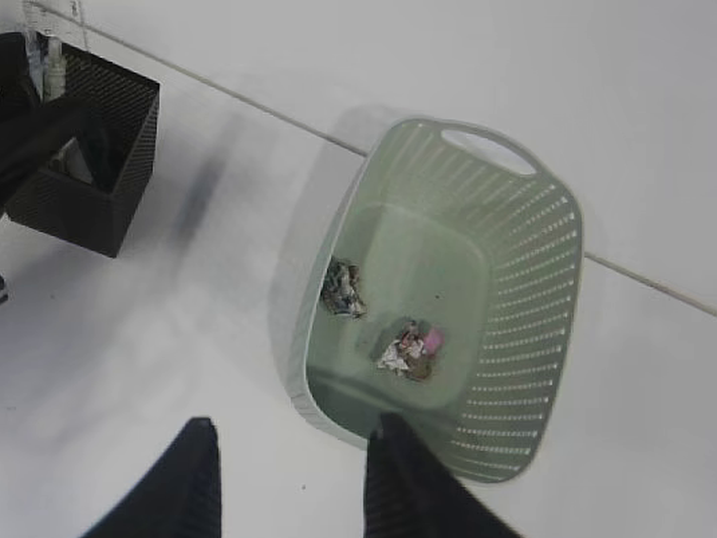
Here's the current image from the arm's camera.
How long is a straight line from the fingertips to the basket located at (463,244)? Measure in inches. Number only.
15.9
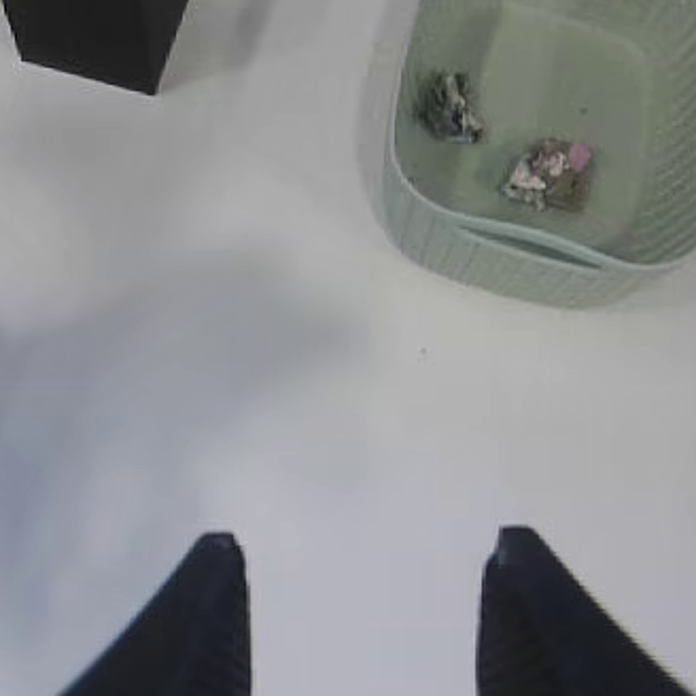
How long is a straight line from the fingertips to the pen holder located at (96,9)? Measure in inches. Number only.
16.8
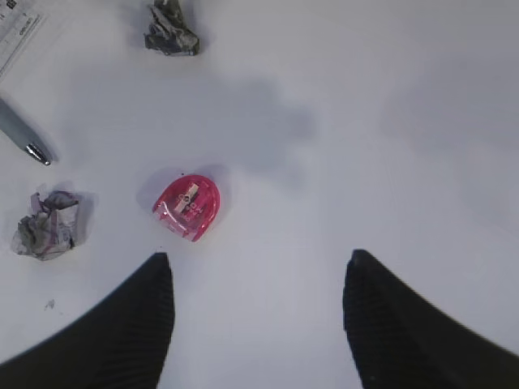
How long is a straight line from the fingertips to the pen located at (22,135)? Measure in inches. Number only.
8.2
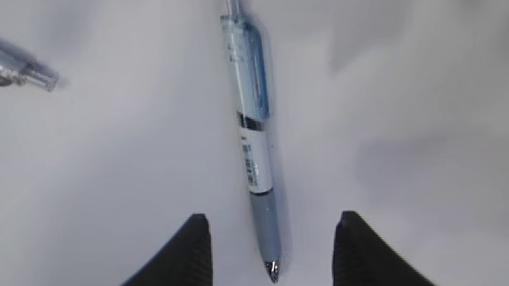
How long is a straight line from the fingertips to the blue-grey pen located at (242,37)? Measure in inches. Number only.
3.7
